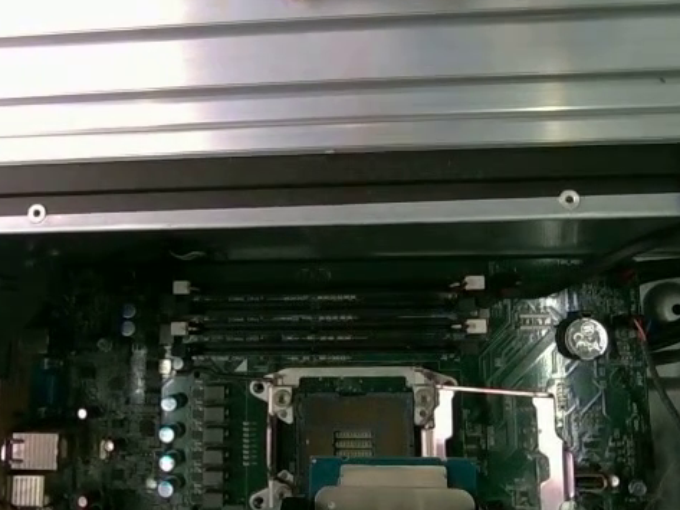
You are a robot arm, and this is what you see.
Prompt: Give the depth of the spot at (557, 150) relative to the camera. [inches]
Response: The z-distance from the camera to the spot at (557, 150) is 5.6 inches.

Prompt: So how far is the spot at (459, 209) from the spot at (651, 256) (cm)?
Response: The spot at (651, 256) lies at a distance from the spot at (459, 209) of about 20.8 centimetres.

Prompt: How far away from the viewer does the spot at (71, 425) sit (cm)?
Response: The spot at (71, 425) has a depth from the camera of 27.4 centimetres.

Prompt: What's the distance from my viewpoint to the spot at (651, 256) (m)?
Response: In this image, the depth of the spot at (651, 256) is roughly 0.303 metres.

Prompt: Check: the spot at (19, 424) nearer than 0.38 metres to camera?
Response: yes

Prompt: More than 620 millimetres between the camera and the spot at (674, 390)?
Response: no

